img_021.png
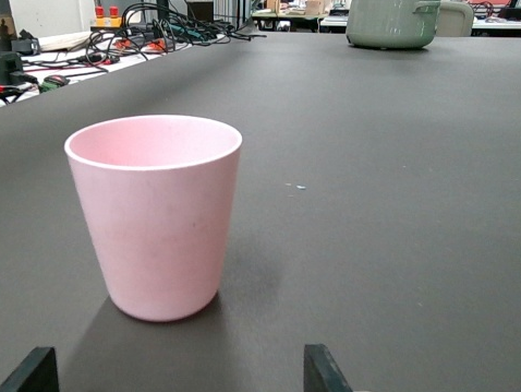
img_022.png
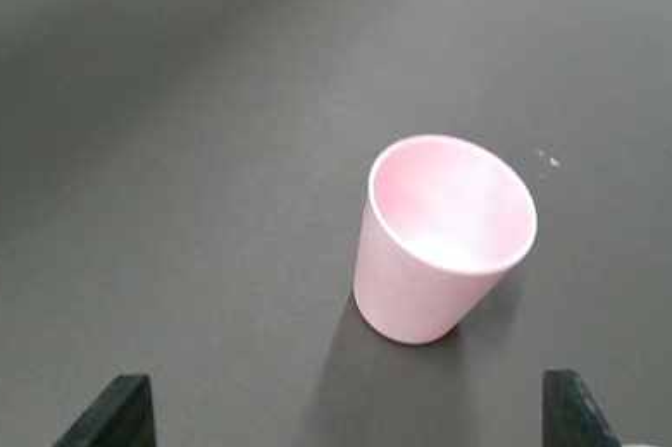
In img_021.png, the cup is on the left.
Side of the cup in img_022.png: right.
